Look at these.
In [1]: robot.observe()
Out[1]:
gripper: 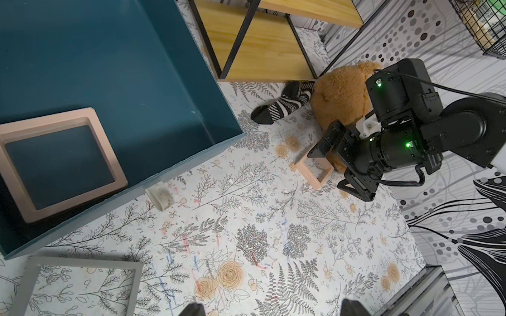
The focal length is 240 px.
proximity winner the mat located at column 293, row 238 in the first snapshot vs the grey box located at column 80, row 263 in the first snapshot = The grey box
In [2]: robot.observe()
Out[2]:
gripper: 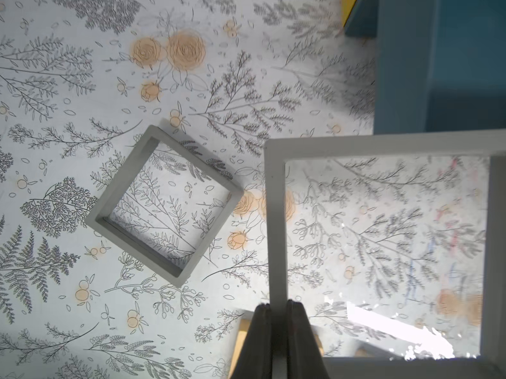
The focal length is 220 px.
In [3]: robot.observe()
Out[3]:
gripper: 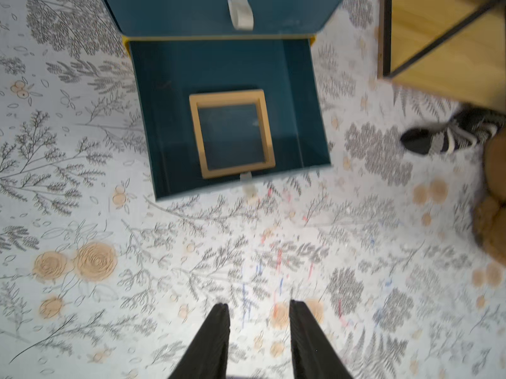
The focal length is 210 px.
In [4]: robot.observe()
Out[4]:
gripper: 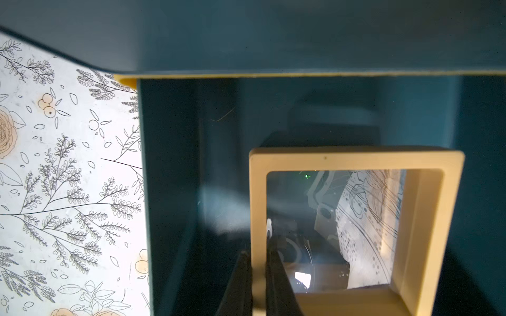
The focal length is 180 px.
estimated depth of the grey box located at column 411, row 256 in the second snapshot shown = 223 mm
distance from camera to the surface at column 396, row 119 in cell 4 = 123 mm
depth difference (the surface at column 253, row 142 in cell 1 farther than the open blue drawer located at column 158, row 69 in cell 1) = 210 mm
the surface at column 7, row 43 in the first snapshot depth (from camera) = 208 mm
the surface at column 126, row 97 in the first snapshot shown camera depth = 244 mm
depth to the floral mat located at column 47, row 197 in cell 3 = 224 mm
